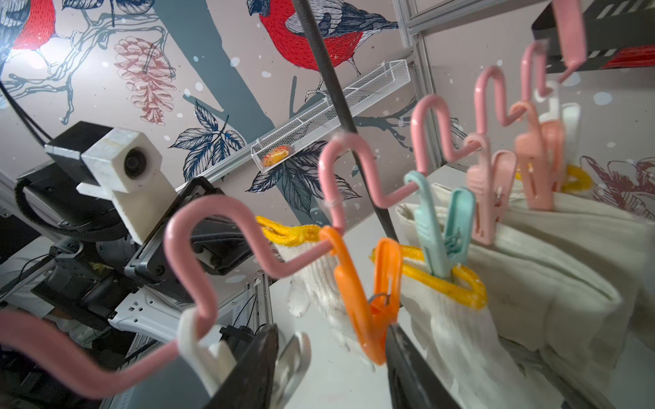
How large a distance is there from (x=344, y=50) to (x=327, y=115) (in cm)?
17.2

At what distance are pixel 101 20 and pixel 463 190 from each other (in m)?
0.730

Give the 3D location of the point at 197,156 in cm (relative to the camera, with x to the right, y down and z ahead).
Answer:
(-35.3, -11.5, 61.8)

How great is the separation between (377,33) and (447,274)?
27.90 inches

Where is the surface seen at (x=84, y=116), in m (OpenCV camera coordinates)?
(-0.551, -0.181, 0.517)

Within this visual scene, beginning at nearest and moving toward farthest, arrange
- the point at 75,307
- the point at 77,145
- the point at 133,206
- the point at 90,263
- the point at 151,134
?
1. the point at 77,145
2. the point at 133,206
3. the point at 90,263
4. the point at 75,307
5. the point at 151,134

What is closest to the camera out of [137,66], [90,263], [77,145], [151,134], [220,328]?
[77,145]

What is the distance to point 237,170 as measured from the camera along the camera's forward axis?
662mm

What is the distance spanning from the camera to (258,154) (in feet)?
1.942

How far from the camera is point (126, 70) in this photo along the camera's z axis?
1.679 feet

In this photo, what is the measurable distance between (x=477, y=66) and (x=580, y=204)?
0.566 metres

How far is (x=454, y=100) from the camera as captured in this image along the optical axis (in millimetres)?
679

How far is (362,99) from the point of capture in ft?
1.986

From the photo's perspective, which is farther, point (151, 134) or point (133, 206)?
point (151, 134)

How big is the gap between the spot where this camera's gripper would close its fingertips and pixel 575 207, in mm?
170

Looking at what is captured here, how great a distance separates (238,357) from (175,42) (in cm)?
65.1

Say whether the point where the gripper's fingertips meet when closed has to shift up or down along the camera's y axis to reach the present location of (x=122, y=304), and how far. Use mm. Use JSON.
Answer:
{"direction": "down", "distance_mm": 129}

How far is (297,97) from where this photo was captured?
642mm

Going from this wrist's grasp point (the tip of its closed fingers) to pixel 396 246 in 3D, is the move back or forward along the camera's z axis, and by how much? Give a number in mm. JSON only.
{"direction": "forward", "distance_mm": 18}

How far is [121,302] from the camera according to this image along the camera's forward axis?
1.414 feet

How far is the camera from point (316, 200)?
773 millimetres

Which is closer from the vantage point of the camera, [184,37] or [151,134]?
[184,37]

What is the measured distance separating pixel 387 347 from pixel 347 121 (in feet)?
0.865

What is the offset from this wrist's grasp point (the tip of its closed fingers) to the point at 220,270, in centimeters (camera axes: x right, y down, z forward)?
(-10.6, 1.1, 13.0)

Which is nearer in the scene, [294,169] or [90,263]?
[90,263]

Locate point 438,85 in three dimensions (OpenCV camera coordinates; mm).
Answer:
(336, -332, 699)

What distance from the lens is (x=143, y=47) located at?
507 mm
